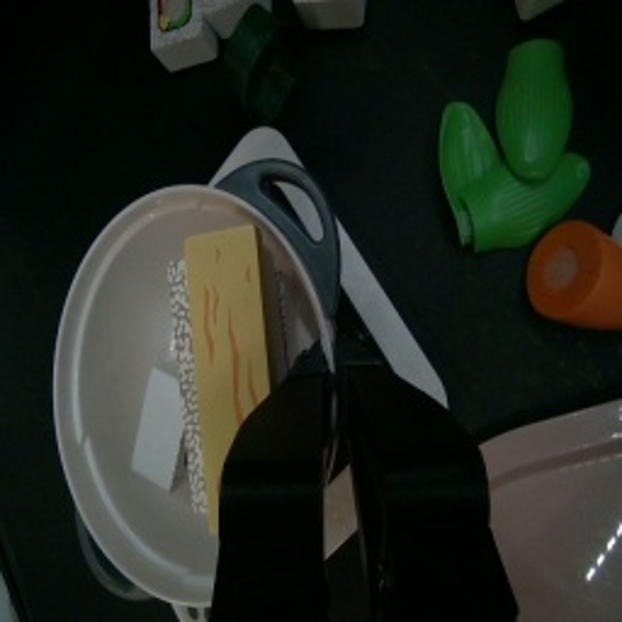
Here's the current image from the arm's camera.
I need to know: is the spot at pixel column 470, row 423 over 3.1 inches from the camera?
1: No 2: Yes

2

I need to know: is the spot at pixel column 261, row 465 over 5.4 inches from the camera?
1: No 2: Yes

1

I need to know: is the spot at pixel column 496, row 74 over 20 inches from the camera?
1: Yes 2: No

2

